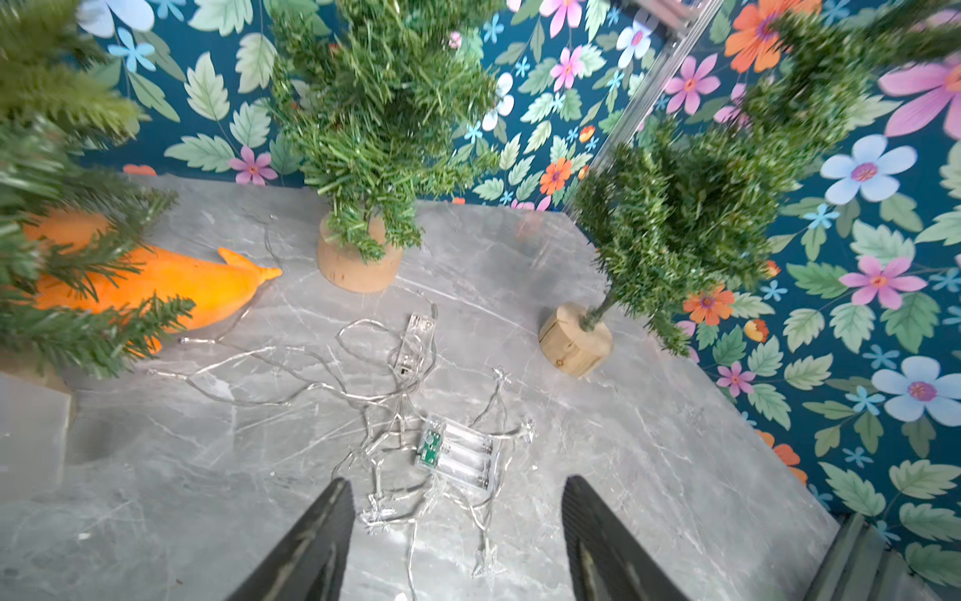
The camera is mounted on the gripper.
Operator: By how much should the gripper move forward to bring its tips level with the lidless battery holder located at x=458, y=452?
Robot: 18 centimetres
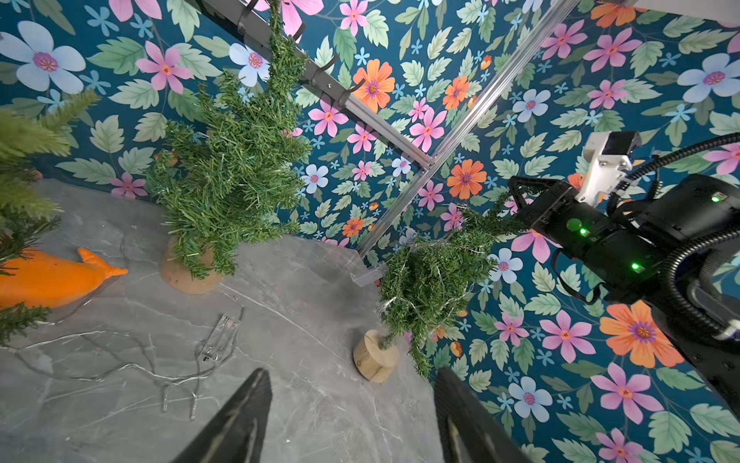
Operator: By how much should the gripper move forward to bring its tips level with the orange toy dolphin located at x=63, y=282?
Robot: 20 centimetres
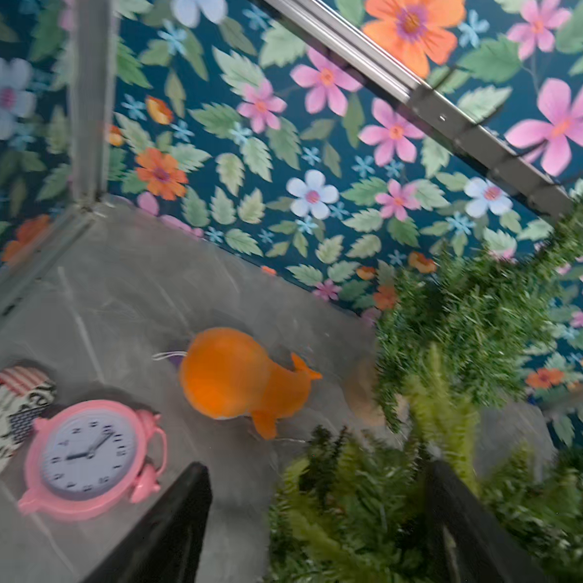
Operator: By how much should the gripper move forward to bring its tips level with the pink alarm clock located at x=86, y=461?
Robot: 17 centimetres
